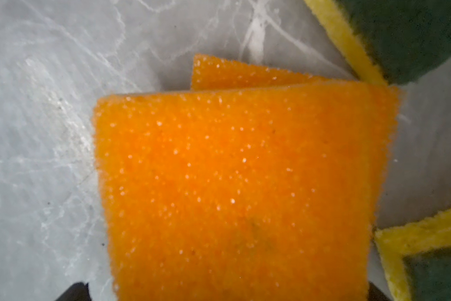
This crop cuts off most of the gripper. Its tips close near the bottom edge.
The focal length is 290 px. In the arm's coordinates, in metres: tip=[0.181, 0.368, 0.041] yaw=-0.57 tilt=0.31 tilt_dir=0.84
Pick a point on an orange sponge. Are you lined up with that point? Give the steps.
Orange sponge: pixel (234, 217)
Spot straight below the gripper: (223, 298)
Gap right in the image ≈ 0.002 m
Gap up in the image ≈ 0.034 m
Image right, in the arm's axes = (cos(yaw), sin(yaw)) = (cos(-0.57), sin(-0.57)) = (0.842, -0.540)
Image up, in the arm's axes = (-sin(yaw), cos(yaw)) = (0.540, 0.842)
Move = gap right · image right + gap up · image up = 0.002 · (0.842, -0.540) + 0.034 · (0.540, 0.842) = (0.020, 0.028) m
New position = tip + move = (0.181, 0.368) + (0.020, 0.028) = (0.201, 0.396) m
Length of the move = √(0.020² + 0.028²) = 0.034 m
Lined up (within 0.02 m)? 0.034 ≥ 0.02, so no
